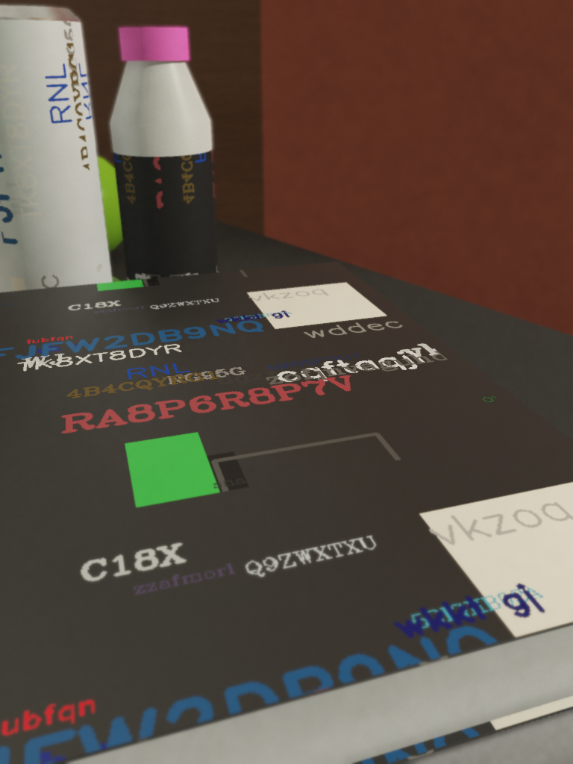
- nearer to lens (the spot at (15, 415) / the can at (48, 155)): The spot at (15, 415)
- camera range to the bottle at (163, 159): 30.0 centimetres
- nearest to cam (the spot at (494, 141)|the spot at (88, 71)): The spot at (494, 141)
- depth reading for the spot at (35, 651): 11.6 centimetres
